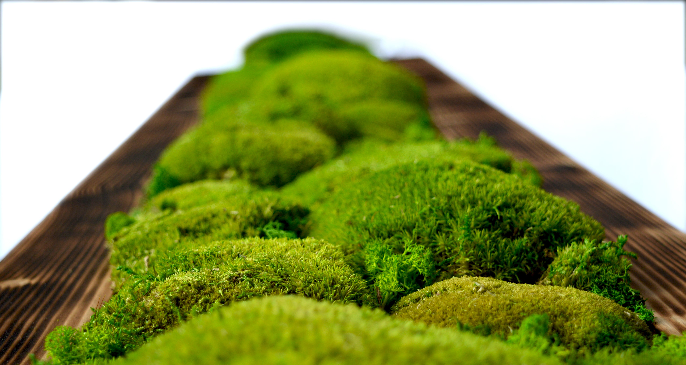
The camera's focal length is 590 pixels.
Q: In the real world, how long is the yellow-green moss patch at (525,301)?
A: Approx. 7.3 centimeters
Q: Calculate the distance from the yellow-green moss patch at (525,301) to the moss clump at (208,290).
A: Approx. 9.4 centimeters
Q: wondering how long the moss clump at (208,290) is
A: Approx. 9.3 centimeters
